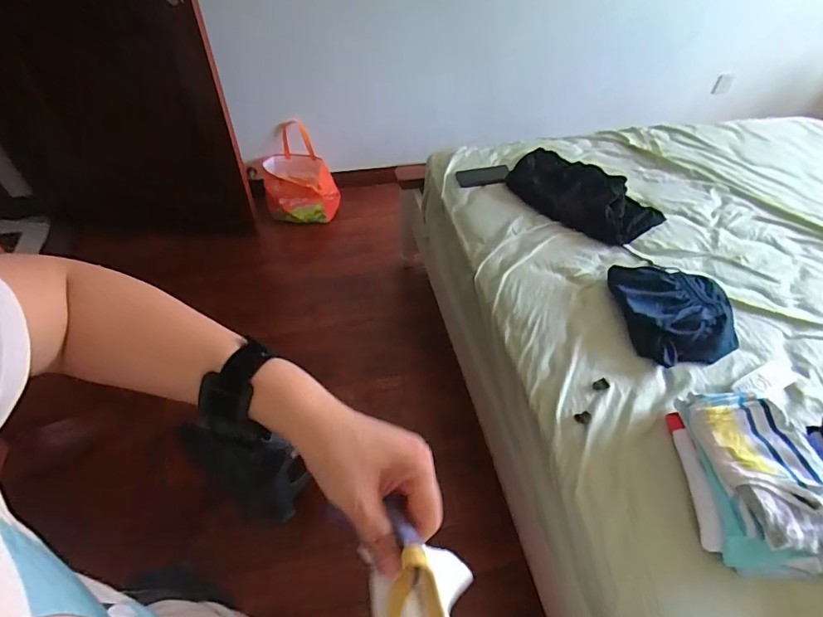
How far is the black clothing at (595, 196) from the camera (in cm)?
119.4
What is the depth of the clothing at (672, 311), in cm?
99.7
